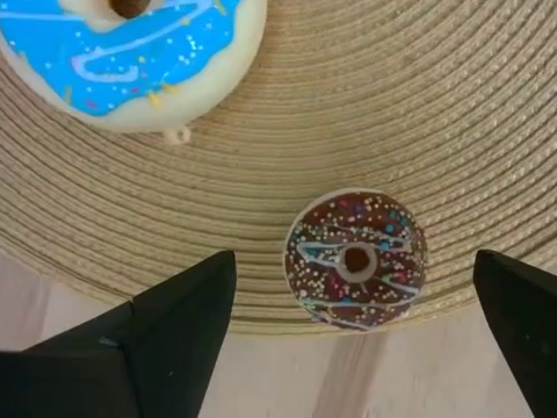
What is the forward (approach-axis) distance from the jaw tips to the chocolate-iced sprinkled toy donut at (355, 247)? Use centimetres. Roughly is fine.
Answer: 1 centimetre
